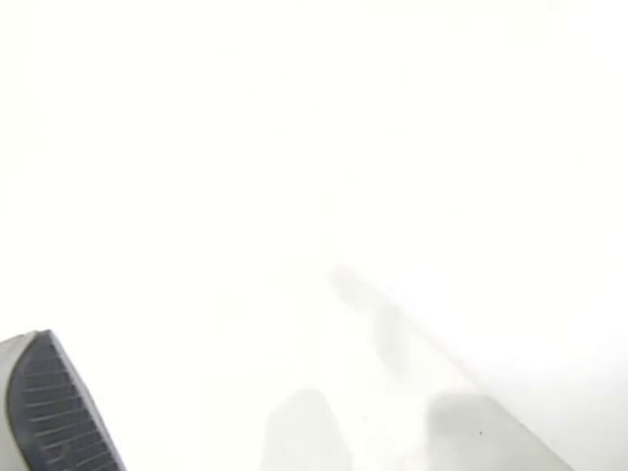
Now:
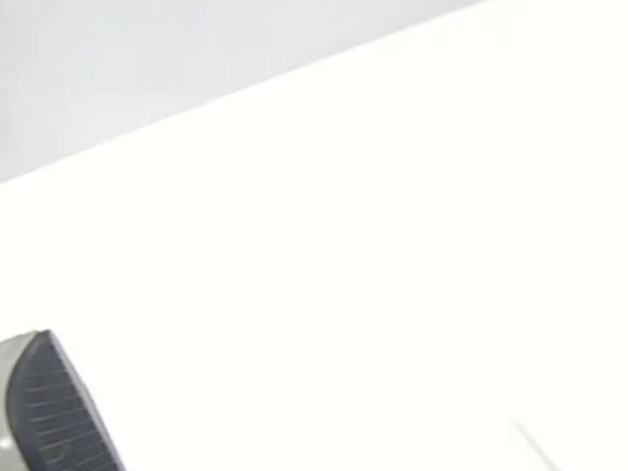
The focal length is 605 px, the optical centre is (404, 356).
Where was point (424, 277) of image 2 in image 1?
[224, 64]
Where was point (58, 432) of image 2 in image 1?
on the gripper
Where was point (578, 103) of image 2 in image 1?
out of view
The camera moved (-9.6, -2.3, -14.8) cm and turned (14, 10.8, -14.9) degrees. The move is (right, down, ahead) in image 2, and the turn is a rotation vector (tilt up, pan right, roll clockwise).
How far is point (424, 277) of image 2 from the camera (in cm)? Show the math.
Same point in image 1: (224, 64)
Lens distortion: small
Corrected for the turn = (224, 64) rotated by (-14, -10.8, 14.9) degrees = (178, 168)
Disparity in x = 178 - 424 = -246 px
Pixels from centre = 178 - 404 = -226 px
Depth = (focal length × move right - pixels from centre × move ahead) / disparity = (605 × (-9.6) - (-226) × (-14.8)) / (-246) = (-5808 - 3344.8) / (-246) = -9152.8 / (-246) = 37.2 cm
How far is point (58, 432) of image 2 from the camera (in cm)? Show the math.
Same point in image 1: it moves with the camera, so can't triangulate
Estimated depth ≈ 9.0 cm
